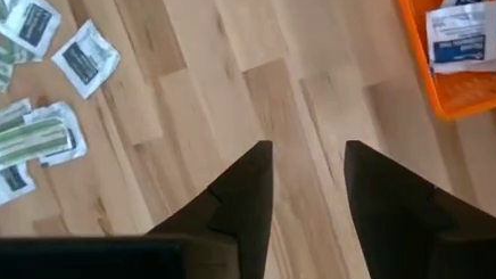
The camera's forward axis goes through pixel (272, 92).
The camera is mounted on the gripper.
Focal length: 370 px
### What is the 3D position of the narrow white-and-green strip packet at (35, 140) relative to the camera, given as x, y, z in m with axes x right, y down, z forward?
(-0.232, 0.048, 0.353)

